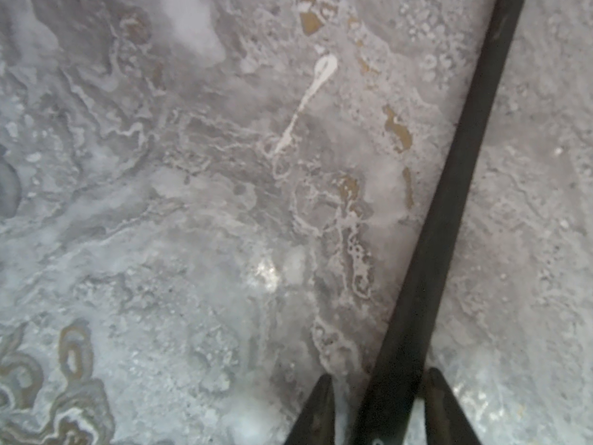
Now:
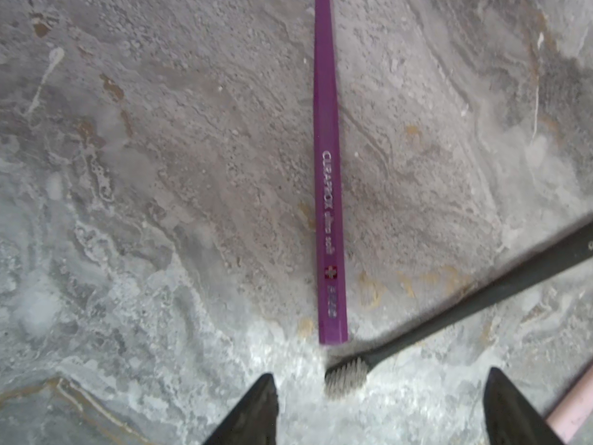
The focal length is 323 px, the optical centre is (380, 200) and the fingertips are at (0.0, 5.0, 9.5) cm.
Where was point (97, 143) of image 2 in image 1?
[361, 212]
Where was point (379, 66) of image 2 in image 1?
out of view
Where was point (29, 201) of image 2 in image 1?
[260, 280]
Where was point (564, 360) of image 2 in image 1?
out of view
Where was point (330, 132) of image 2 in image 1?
out of view
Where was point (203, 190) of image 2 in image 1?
[495, 304]
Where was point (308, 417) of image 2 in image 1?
out of view
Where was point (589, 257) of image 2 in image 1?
out of view
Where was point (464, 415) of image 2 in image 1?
out of view
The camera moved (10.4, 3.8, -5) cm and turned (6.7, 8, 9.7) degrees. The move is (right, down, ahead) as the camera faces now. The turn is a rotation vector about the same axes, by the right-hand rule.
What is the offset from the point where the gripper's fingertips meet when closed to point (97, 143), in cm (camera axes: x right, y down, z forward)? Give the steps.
Same point in image 1: (361, 212)
Lens distortion: small
With the camera's turn undone = (361, 212) rotated by (-6.7, -8, -9.7) degrees = (320, 258)
Disparity in x = 320 - 97 = 223 px
Pixels from centre = 320 - 380 = -60 px
Depth = (focal length × move right - pixels from centre × move ahead) / disparity = (323 × 10.4 - (-60) × (-5)) / 223 = (3359.2 - 300) / 223 = 3059.2 / 223 = 13.7 cm
Right of the camera = (x - centre x) × depth / focal length = (97 - 380) × 13.7 / 323 = -12.0 cm
Down from the camera = (y - centre y) × depth / focal length = (143 - 200) × 13.7 / 323 = -2.4 cm
From the fingertips = (right, down, depth) - fingertips = (-12.0, -2.4, 13.7) - (0.0, 5.0, 9.5) = (-12.0, -7.4, 4.2) cm
Would the fingertips close on that exact spot? no
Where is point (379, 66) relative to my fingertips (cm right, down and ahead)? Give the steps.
Same point in image 1: out of view, so can't triangulate
Estimated depth ≈ 15.3 cm
Right of the camera ≈ -0.1 cm
Down from the camera ≈ -6.0 cm
From the fingertips = (right, down, depth) - fingertips = (-0.1, -6.0, 15.3) - (0.0, 5.0, 9.5) = (-0.1, -11.0, 5.8) cm
Would the fingertips close on that exact spot? no
